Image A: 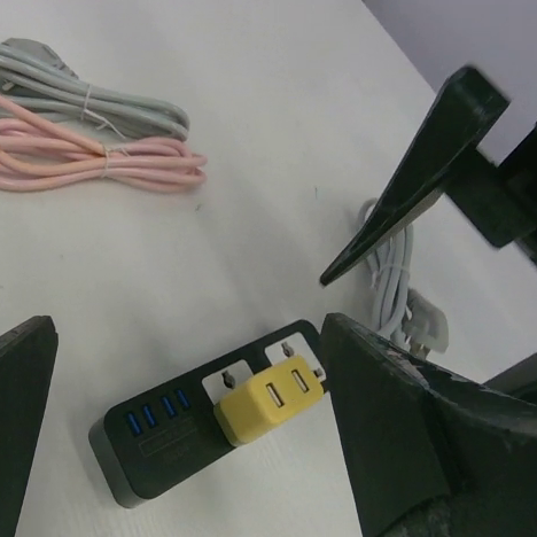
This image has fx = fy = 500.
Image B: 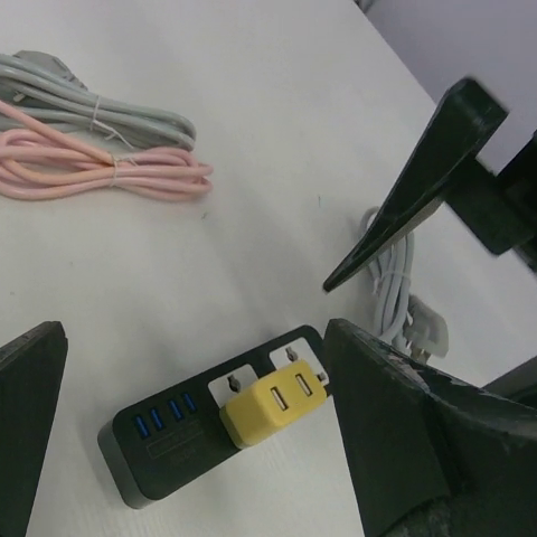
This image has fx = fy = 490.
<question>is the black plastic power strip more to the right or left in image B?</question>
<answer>left</answer>
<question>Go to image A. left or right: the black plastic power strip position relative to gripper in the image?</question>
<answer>left</answer>
